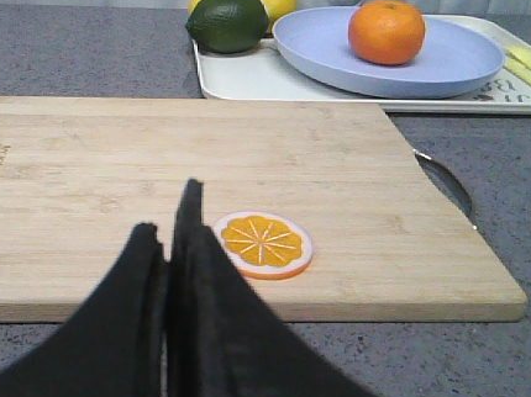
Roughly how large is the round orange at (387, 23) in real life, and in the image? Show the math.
Physical size ≈ 6.6 cm
Edges: (387, 0), (387, 64)
Apparent size = 64 - 0 = 64 px
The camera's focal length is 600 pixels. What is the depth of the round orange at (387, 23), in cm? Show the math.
Distance from the camera = focal length × physical size / apparent size = 600 × 6.6 / 64 = 61.9 cm
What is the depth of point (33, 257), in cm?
33.3
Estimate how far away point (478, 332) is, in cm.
31.9
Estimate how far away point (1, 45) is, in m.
0.669
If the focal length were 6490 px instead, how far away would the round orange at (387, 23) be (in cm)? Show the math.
Distance from the camera = focal length × physical size / apparent size = 6490 × 6.6 / 64 = 669.3 cm
